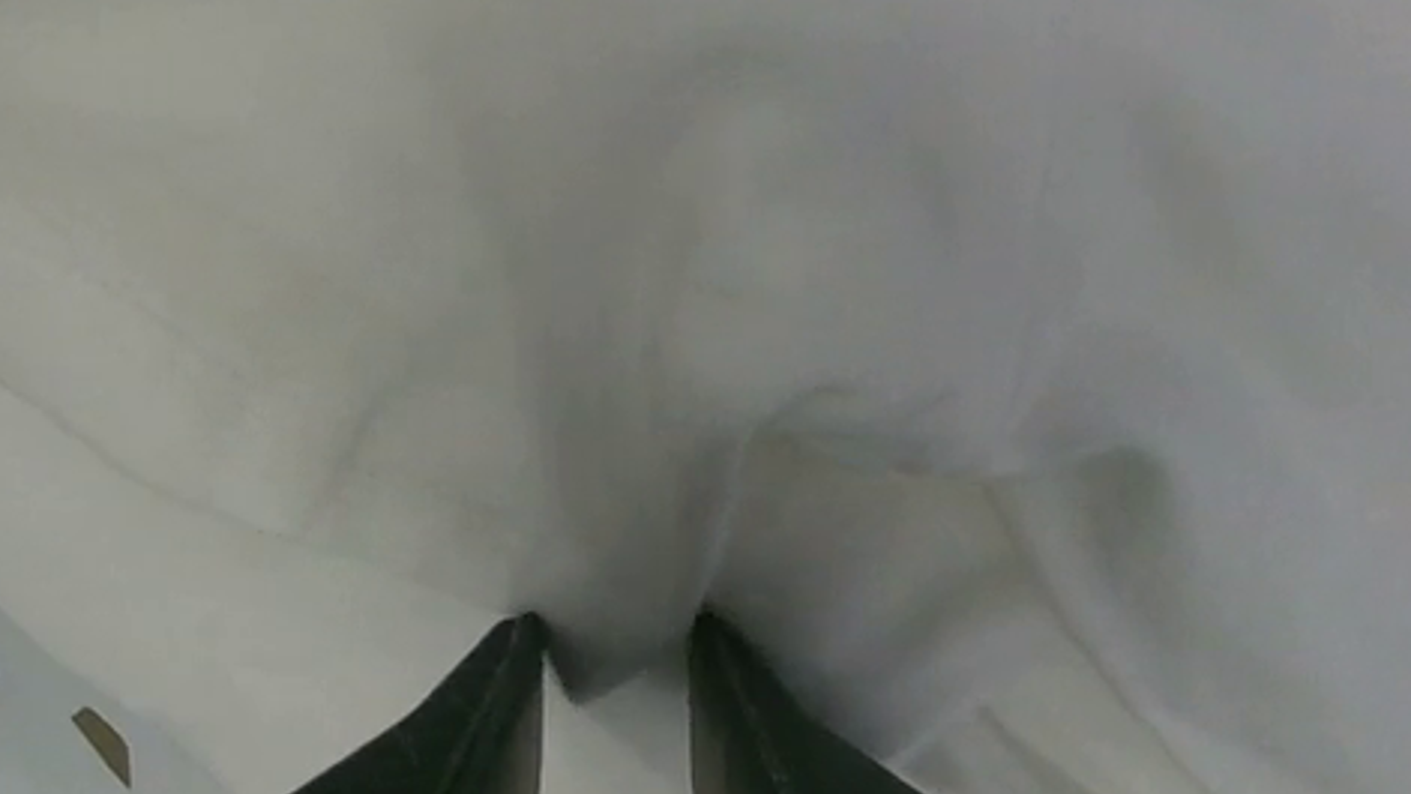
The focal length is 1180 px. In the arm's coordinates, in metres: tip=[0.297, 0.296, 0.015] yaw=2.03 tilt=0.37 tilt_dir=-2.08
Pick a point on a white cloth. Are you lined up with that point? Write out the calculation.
White cloth: at (942, 220)
Spot straight below the gripper: (612, 642)
Offset right in the picture: about 0.033 m
Offset up in the picture: about 0.060 m
Picture right, in the arm's axes = (cos(yaw), sin(yaw)) = (cos(2.03), sin(2.03)) = (-0.443, 0.896)
Picture up, in the arm's axes = (-sin(yaw), cos(yaw)) = (-0.896, -0.443)
Move = offset right * picture right + offset up * picture up = 0.033 * (-0.443, 0.896) + 0.060 * (-0.896, -0.443) = (-0.068, 0.003) m
Target = tip + move = (0.297, 0.296) + (-0.068, 0.003) = (0.229, 0.299) m
Length of the move = sqrt((-0.068)^2 + 0.003^2) = 0.068 m
Lined up (within 0.02 m)? 0.068 >= 0.02, so no
